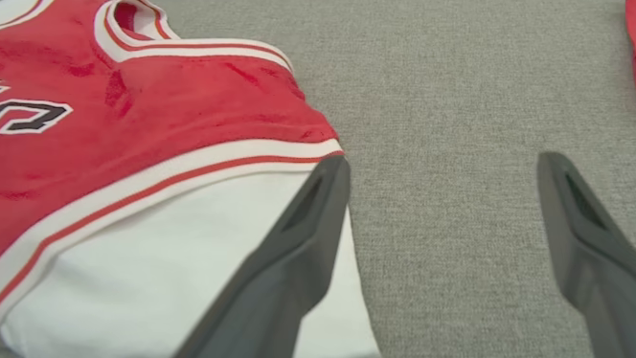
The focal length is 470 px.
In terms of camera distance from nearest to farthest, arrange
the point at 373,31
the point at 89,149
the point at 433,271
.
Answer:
the point at 433,271
the point at 89,149
the point at 373,31

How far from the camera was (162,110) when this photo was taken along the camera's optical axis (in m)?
0.22

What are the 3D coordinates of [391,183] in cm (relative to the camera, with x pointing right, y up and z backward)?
(3.3, -0.2, -21.6)

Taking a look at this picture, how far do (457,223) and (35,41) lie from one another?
0.920 ft

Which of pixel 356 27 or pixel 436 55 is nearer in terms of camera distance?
pixel 436 55

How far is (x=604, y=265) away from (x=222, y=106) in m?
0.18

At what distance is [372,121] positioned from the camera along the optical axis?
246 millimetres

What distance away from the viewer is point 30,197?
0.21 metres

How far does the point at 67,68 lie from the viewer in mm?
311

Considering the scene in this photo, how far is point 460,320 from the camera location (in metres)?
0.17

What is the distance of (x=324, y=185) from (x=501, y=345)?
10.5 centimetres

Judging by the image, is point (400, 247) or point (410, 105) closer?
point (400, 247)

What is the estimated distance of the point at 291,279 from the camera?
0.08 metres

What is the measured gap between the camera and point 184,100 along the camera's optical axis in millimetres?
222

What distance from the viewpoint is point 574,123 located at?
222 millimetres

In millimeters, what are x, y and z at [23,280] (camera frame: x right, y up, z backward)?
(-98, -34, -187)

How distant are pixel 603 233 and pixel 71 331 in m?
0.16

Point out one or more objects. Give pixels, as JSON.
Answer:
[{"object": "white sleeve", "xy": [196, 304]}]
